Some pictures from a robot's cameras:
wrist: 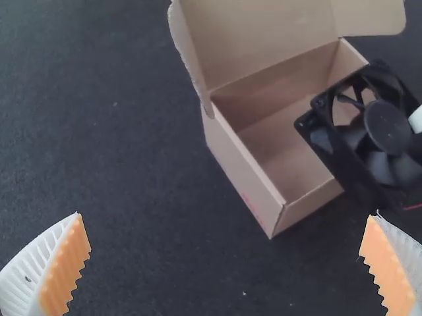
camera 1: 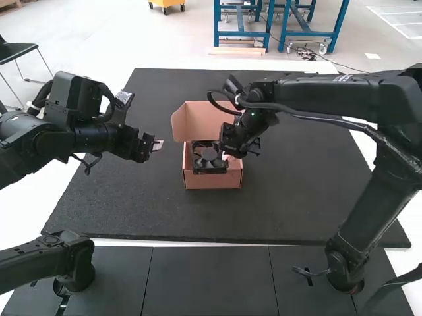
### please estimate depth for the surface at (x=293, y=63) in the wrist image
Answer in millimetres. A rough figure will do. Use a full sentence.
The z-distance from the camera to the surface at (x=293, y=63) in the wrist image is 353 mm.

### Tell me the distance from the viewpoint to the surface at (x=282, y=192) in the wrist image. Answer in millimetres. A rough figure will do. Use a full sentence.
The camera is separated from the surface at (x=282, y=192) in the wrist image by 369 mm.

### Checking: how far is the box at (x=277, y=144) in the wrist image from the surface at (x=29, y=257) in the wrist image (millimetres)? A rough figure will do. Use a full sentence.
Going straight from the box at (x=277, y=144) in the wrist image to the surface at (x=29, y=257) in the wrist image covers 327 mm.

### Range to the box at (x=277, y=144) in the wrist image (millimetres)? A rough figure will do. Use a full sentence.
Looking through the camera, the box at (x=277, y=144) in the wrist image is about 395 mm away.

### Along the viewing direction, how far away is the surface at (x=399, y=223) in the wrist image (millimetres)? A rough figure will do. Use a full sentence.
The surface at (x=399, y=223) in the wrist image appears at a camera distance of 352 mm.

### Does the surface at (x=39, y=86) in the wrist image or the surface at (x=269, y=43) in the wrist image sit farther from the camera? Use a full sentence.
Between the surface at (x=39, y=86) in the wrist image and the surface at (x=269, y=43) in the wrist image, the more distant from the lens is the surface at (x=39, y=86) in the wrist image.

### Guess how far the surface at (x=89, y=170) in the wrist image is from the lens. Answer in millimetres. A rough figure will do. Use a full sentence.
The distance from the camera to the surface at (x=89, y=170) in the wrist image comes out to 382 mm.

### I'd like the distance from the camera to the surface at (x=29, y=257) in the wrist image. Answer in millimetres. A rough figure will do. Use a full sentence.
The z-distance from the camera to the surface at (x=29, y=257) in the wrist image is 94 mm.

